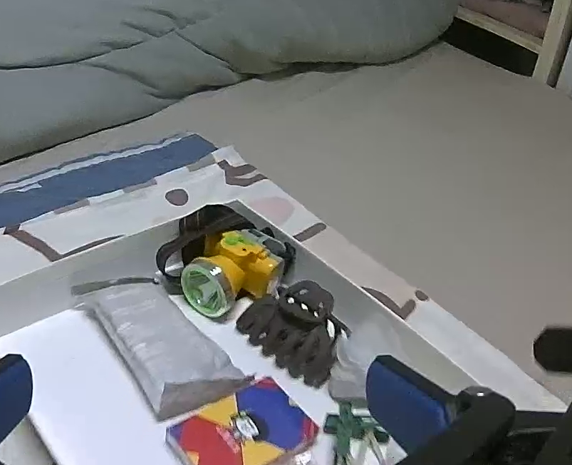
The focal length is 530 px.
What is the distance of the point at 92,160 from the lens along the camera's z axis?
601 mm

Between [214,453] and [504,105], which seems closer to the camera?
[214,453]

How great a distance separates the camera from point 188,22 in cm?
74.4

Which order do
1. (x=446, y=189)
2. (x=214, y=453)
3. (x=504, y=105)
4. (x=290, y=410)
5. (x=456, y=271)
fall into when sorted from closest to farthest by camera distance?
1. (x=214, y=453)
2. (x=290, y=410)
3. (x=456, y=271)
4. (x=446, y=189)
5. (x=504, y=105)

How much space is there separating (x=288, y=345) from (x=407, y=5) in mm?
913

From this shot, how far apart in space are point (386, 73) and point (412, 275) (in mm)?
597

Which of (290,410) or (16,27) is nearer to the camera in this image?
(290,410)

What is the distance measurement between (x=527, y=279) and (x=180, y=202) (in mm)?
404

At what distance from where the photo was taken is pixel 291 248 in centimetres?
47.7

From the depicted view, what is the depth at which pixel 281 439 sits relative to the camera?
34.0 cm

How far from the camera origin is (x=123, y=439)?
337 mm

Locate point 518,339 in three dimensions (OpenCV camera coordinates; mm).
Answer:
(239, 106, 499)

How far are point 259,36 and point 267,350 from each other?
0.577 metres

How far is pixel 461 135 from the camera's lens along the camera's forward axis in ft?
2.819

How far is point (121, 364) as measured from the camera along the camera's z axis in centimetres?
38.9

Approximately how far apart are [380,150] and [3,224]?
0.516 meters

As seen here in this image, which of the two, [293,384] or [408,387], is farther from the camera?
[293,384]

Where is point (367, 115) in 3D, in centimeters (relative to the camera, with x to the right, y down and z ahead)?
(13.5, -18.9, 85.0)

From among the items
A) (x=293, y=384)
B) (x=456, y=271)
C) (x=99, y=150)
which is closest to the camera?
(x=293, y=384)

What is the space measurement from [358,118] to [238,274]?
469mm

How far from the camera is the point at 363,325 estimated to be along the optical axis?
1.352 ft

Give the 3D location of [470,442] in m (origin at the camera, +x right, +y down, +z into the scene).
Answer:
(0.032, 0.034, 0.081)

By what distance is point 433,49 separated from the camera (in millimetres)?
1199
